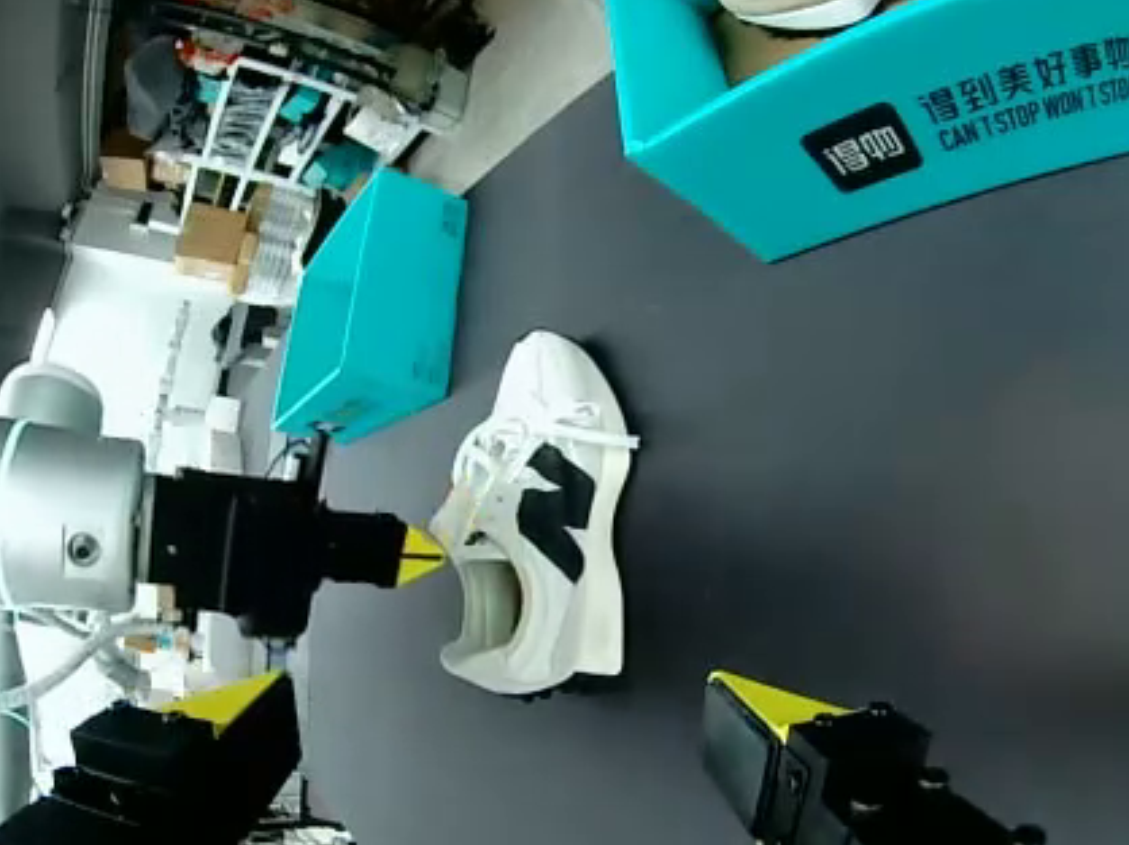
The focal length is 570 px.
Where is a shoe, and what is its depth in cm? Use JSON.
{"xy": [522, 525], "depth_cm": 38.4}
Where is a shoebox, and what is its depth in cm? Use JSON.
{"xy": [808, 122], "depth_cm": 20.5}
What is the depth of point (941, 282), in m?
0.233
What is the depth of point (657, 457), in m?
0.401
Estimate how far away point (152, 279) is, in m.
4.068
